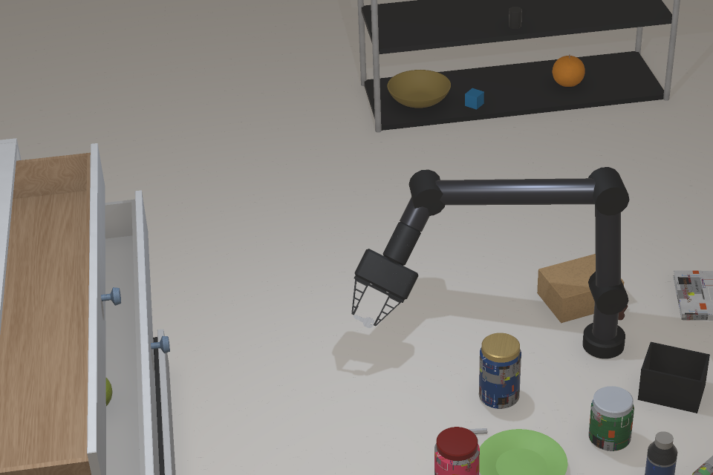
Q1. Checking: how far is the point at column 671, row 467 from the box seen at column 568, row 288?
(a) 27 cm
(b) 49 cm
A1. (b) 49 cm

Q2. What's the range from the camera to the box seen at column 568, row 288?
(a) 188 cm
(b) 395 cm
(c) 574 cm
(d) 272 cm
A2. (d) 272 cm

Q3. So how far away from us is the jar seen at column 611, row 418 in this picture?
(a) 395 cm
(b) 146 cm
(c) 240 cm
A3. (c) 240 cm

